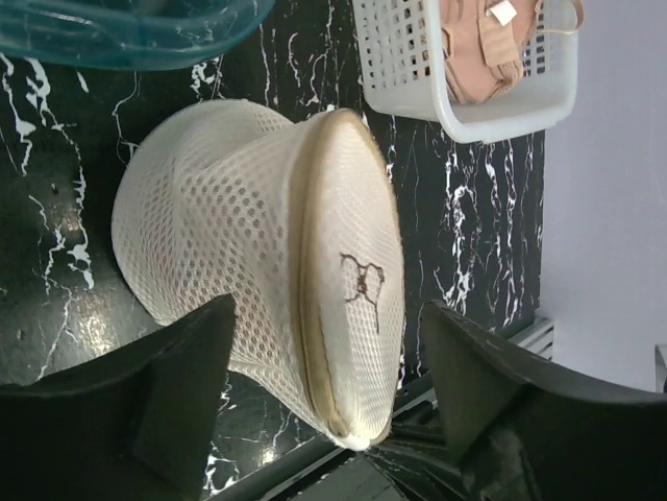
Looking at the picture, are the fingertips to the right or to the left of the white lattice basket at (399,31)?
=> left
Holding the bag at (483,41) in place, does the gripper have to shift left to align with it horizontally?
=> no
